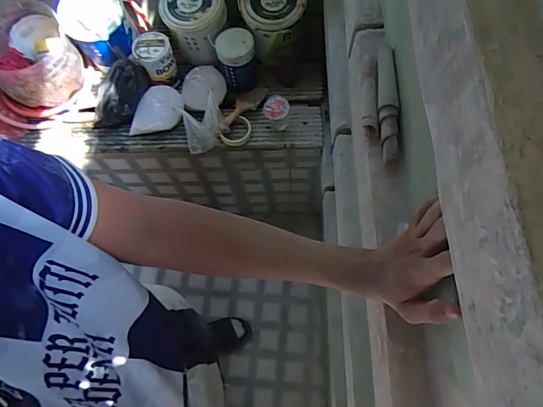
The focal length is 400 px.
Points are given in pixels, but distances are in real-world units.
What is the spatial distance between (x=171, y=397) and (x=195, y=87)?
875mm

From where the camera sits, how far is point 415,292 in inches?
14.62

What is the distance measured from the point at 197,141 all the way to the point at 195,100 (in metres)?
0.121

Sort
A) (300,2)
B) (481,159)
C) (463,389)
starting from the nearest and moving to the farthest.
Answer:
(481,159) < (463,389) < (300,2)

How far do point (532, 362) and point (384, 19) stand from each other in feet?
1.778

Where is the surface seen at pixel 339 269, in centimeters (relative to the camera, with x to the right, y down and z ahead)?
(7.3, 7.1, 42.9)

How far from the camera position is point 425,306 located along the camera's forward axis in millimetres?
360

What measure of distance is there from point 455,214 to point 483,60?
8.9 centimetres

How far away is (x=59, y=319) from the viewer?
32.3cm

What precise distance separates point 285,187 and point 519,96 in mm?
1183

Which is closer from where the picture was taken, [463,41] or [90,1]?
[463,41]

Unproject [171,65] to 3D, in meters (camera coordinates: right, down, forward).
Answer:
(-0.287, -0.395, 1.137)

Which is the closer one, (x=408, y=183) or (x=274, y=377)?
(x=408, y=183)

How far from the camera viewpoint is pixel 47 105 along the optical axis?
44.54 inches

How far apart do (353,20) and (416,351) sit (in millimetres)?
492

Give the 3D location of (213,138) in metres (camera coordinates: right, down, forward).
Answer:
(-0.164, -0.183, 1.118)

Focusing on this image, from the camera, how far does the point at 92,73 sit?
1264 mm

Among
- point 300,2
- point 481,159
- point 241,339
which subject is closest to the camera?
point 481,159

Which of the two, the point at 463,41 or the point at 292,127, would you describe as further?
the point at 292,127

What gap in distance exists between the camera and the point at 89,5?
3.538ft

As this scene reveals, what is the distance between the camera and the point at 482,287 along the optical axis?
0.215 metres

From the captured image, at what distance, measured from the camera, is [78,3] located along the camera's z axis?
3.540ft

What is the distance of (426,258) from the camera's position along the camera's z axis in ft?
1.178
